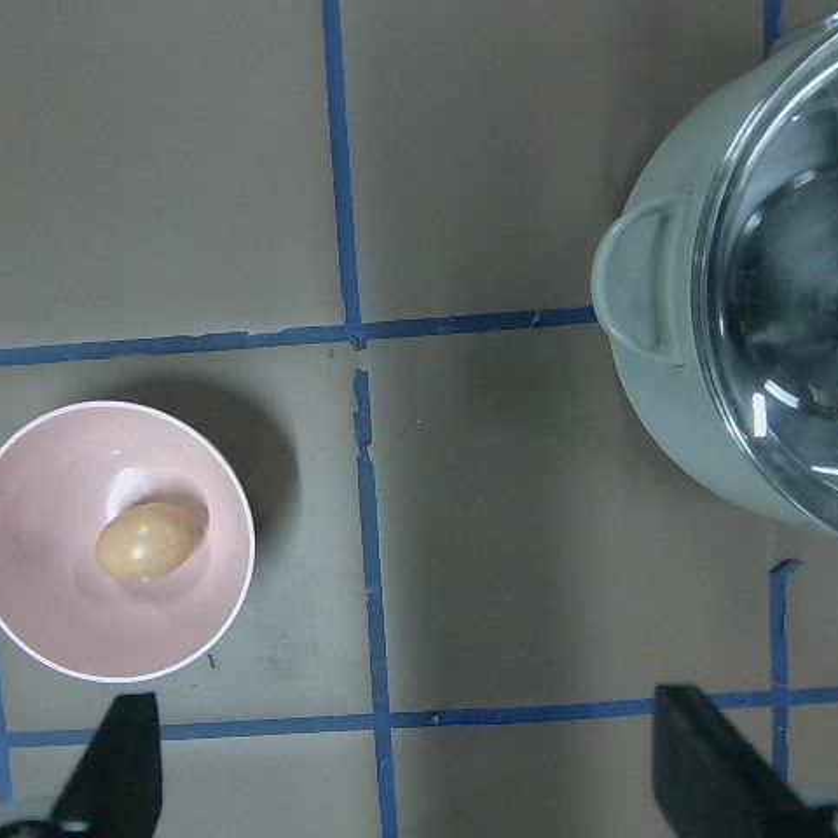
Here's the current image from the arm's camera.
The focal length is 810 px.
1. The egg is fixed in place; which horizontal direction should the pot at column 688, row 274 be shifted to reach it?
Left.
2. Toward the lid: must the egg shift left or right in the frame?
Right.
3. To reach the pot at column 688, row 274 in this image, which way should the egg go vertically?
Up.
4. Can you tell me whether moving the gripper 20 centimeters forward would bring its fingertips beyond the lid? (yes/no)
No.
